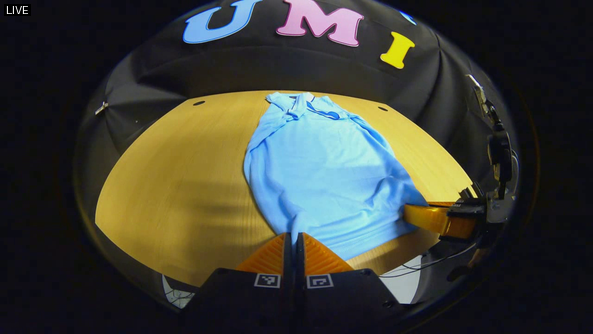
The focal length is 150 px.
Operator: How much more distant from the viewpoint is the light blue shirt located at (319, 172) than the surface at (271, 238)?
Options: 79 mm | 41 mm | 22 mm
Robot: 79 mm
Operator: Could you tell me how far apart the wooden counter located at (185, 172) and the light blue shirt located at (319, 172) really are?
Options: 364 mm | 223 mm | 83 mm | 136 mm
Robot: 223 mm
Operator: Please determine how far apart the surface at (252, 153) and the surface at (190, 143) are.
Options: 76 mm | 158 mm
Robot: 158 mm
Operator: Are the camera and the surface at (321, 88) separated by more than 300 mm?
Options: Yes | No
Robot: Yes
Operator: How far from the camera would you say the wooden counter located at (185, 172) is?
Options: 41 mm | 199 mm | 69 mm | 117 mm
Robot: 199 mm
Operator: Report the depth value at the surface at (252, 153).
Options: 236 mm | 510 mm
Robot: 236 mm
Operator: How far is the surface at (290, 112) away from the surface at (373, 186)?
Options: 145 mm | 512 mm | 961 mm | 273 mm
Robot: 273 mm
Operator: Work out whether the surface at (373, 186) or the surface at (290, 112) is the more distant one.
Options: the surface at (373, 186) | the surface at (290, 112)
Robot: the surface at (290, 112)
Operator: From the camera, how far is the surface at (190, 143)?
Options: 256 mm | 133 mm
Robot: 256 mm
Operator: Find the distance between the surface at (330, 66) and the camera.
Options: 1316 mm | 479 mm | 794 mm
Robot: 479 mm
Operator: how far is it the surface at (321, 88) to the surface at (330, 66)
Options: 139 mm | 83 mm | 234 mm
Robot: 139 mm
